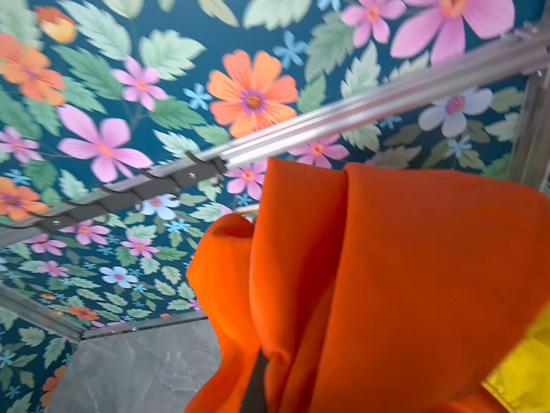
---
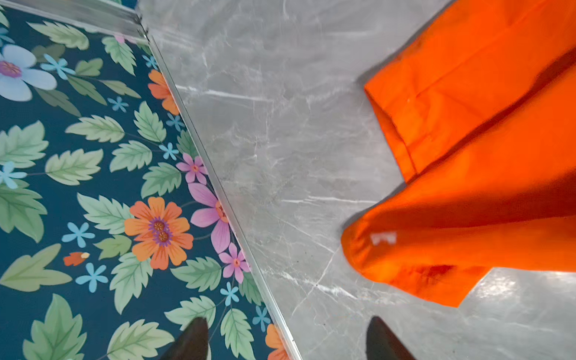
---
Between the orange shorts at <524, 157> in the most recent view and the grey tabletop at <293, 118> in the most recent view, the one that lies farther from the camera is the grey tabletop.
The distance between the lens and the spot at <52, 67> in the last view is 0.38 metres.
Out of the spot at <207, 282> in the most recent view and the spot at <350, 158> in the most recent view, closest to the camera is the spot at <350, 158> in the most recent view.
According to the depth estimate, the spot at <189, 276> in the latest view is 0.36 metres from the camera.
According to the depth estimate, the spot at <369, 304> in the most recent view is 0.26 metres from the camera.
